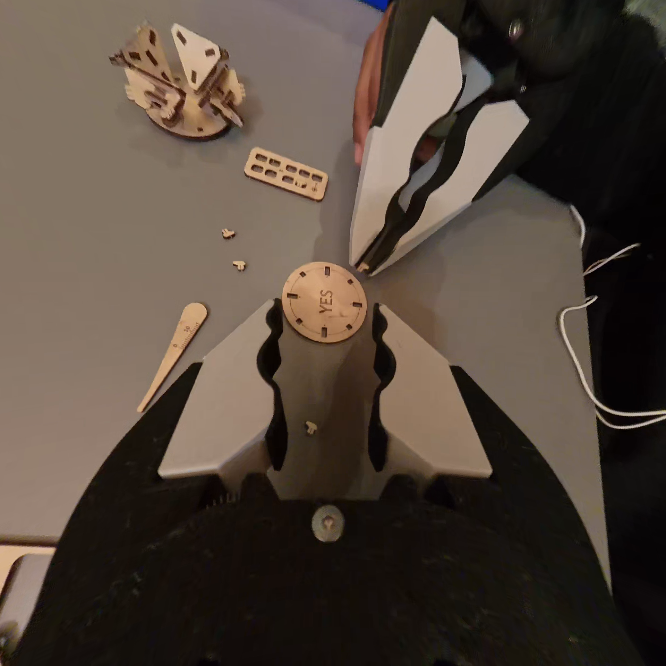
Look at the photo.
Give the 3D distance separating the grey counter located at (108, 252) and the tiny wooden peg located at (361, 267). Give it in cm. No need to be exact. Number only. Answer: 14
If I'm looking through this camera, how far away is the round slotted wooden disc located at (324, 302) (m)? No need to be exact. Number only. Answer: 0.17
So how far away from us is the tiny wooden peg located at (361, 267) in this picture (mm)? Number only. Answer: 160
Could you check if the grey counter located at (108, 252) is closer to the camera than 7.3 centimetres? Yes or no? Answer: no
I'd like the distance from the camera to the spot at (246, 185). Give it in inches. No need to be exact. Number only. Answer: 7
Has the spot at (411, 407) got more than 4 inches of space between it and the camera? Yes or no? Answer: no
